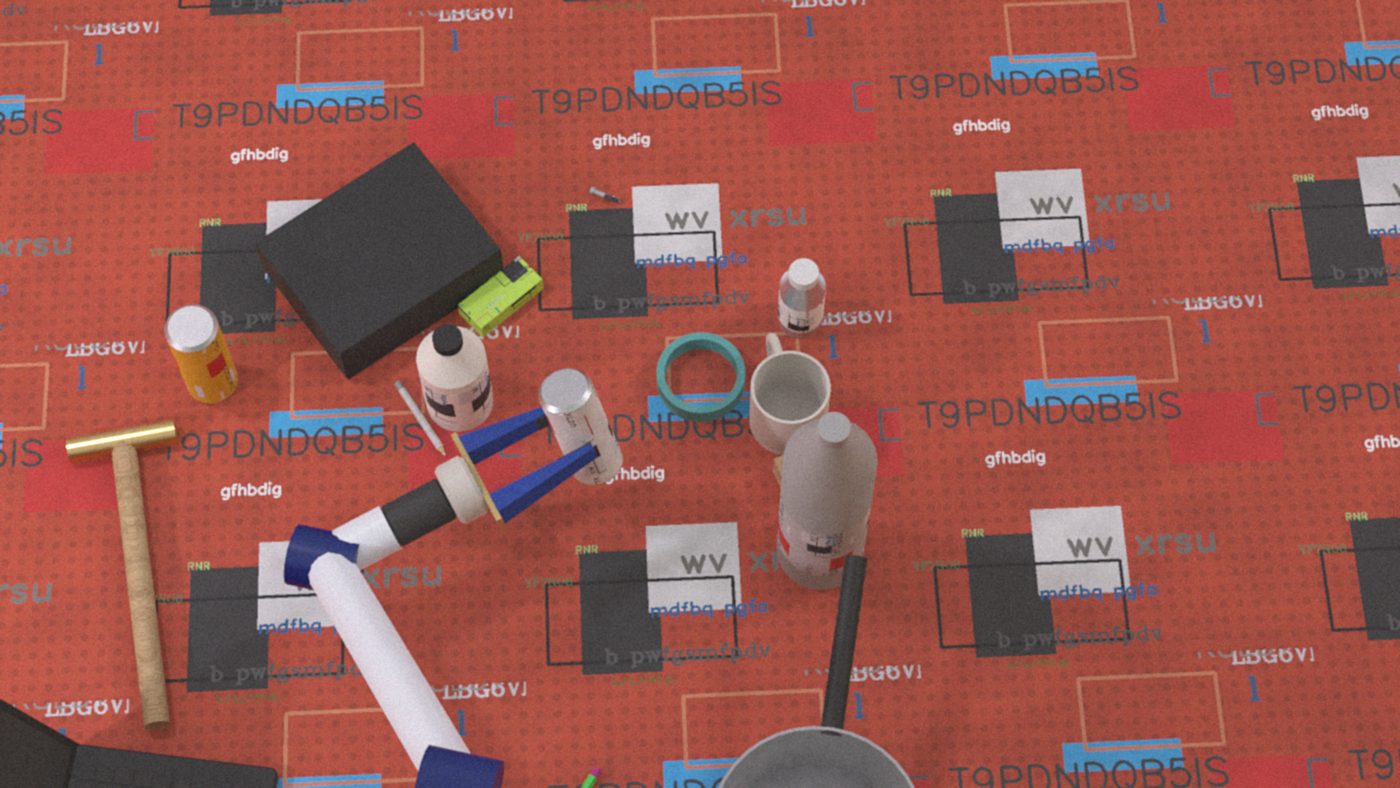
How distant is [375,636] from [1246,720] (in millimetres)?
863

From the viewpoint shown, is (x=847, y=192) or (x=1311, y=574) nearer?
(x=1311, y=574)

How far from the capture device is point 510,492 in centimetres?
256.8

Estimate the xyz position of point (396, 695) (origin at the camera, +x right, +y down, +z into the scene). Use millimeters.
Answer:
(-269, 268, 2373)

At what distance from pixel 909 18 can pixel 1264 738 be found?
888mm

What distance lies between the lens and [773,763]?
8.464ft

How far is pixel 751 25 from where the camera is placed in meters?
2.962

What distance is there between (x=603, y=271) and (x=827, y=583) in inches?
16.78

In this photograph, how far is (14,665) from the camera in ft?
8.721

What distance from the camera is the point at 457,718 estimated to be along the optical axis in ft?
8.647

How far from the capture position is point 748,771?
2.553 m

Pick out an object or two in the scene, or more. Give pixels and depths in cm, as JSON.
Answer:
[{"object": "can", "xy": [201, 353], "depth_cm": 266.3}, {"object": "box", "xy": [501, 296], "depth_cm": 279.9}]

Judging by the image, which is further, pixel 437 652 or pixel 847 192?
pixel 847 192

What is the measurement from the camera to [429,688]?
238.9 cm

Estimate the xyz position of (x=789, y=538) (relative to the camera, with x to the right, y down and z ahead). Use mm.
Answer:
(87, 141, 2605)

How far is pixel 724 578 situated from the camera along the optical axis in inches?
106.13

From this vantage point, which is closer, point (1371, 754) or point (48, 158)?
point (1371, 754)

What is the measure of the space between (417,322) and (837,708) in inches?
24.51
